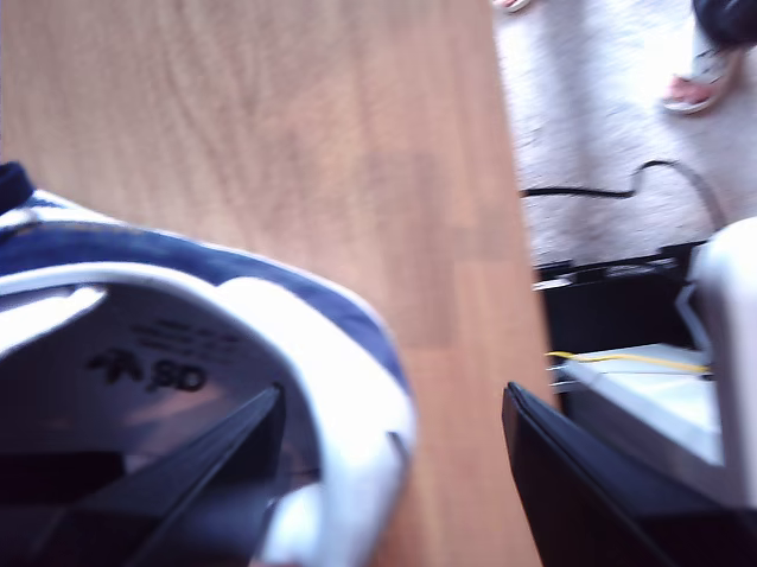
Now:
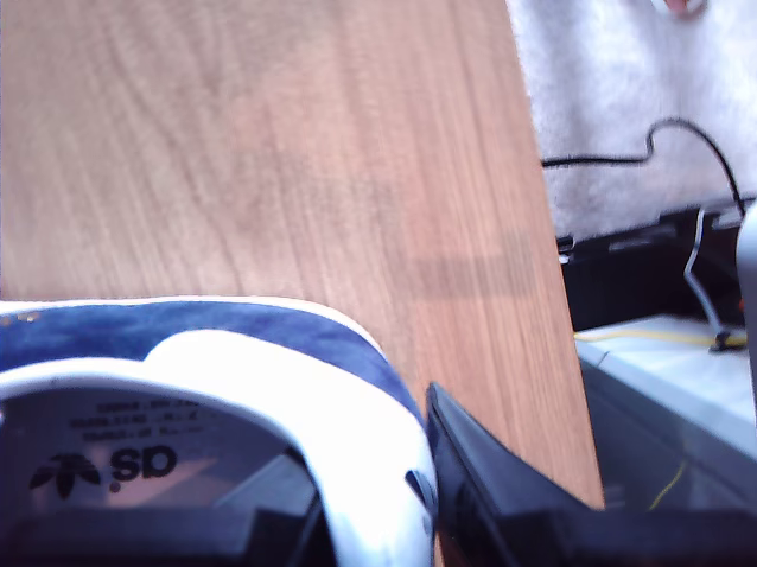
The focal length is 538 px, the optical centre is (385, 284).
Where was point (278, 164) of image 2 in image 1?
[299, 176]
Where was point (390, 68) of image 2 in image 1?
[399, 103]
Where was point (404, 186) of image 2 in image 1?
[403, 202]
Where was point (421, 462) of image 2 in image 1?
moved
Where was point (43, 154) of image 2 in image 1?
[103, 153]
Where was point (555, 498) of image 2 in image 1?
on the gripper
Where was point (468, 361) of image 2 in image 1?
[447, 355]
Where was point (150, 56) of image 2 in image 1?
[200, 79]
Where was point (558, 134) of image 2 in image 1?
[562, 165]
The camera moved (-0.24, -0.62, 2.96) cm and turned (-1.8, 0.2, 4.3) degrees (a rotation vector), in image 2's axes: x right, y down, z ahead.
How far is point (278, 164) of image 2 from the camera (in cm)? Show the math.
Same point in image 1: (299, 176)
Lens distortion: small
With the camera's turn undone = (299, 176) rotated by (1.8, -0.2, -4.3) degrees = (288, 165)
Disparity in x = 288 - 278 = 10 px
Pixels from centre = 288 - 385 = -97 px
Depth = (focal length · move right - pixels from centre · move ahead) / disparity = (538 · (-0.24) - (-97) · 2.96) / 10 = (-129.12 - (-287.12)) / 10 = 158 / 10 = 15.8 cm
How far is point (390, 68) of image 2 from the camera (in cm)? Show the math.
Same point in image 1: (399, 103)
Lens distortion: small
With the camera's turn undone = (399, 103) rotated by (1.8, -0.2, -4.3) degrees = (383, 84)
Disparity in y = 84 - 68 = 16 px
Pixels from centre = 84 - 284 = -200 px
Depth = (focal length · move down - pixels from centre · move ahead) / disparity = (538 · (-0.62) - (-200) · 2.96) / 16 = (-333.56 - (-592)) / 16 = 258.44 / 16 = 16.2 cm
